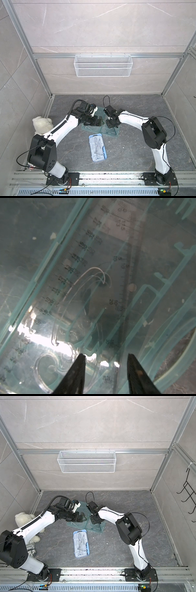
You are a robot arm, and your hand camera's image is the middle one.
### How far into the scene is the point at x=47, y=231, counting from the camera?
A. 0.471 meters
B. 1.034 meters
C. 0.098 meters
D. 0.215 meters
C

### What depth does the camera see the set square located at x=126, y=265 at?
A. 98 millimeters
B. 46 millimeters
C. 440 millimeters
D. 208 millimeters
A

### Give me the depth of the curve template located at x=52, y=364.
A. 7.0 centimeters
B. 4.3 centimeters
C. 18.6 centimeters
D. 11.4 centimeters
D

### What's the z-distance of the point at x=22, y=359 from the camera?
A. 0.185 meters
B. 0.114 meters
B

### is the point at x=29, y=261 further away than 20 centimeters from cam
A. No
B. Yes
A

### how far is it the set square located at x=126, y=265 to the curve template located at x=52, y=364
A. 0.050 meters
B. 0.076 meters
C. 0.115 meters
C

